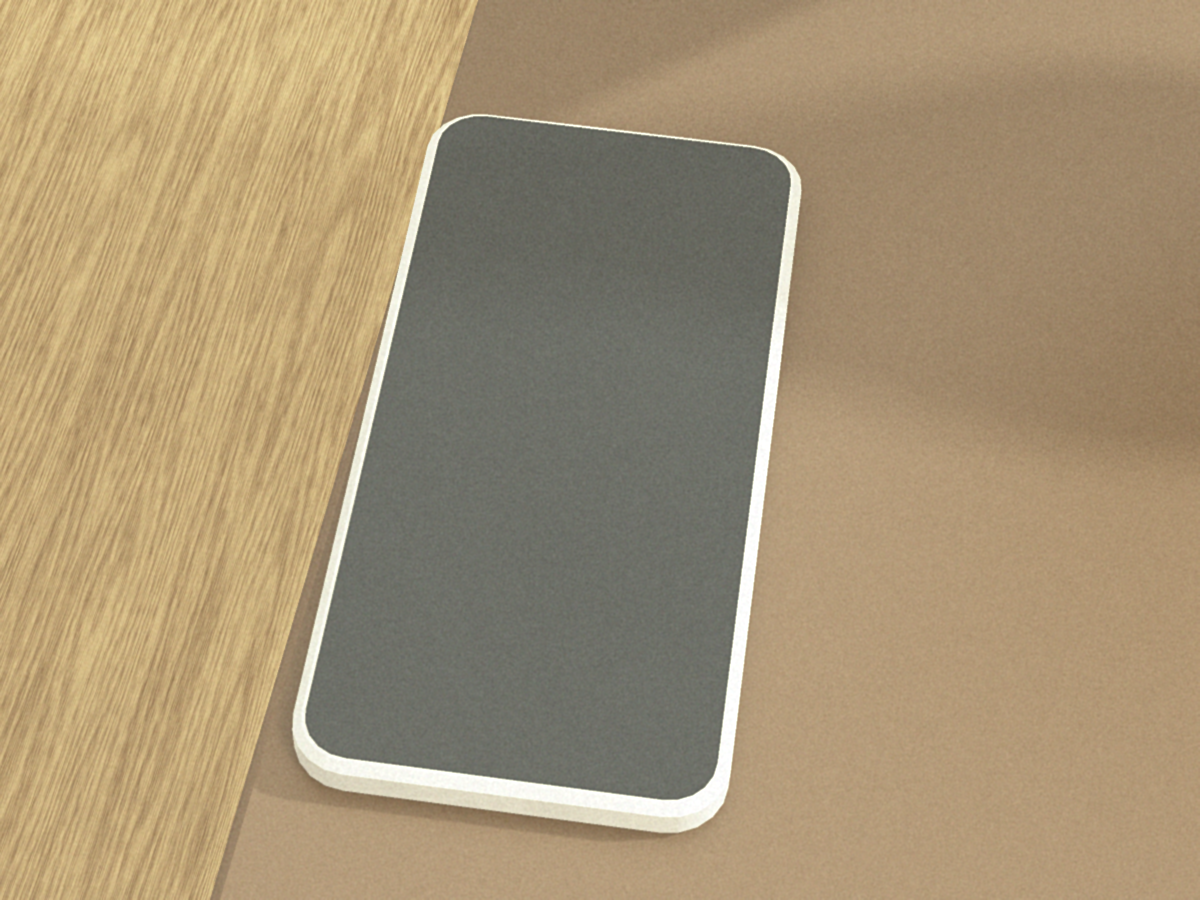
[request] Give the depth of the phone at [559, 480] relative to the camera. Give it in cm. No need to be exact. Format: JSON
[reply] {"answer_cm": 47}
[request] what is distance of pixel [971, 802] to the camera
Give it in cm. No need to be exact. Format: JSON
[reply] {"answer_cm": 44}
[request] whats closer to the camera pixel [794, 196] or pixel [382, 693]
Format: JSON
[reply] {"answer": "pixel [382, 693]"}
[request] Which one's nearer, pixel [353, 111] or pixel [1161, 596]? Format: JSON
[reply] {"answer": "pixel [1161, 596]"}
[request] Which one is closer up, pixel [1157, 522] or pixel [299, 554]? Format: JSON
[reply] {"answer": "pixel [1157, 522]"}
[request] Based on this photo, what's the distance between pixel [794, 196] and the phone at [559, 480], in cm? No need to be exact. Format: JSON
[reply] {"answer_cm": 8}
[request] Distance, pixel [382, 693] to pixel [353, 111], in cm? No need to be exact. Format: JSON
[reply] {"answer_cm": 139}
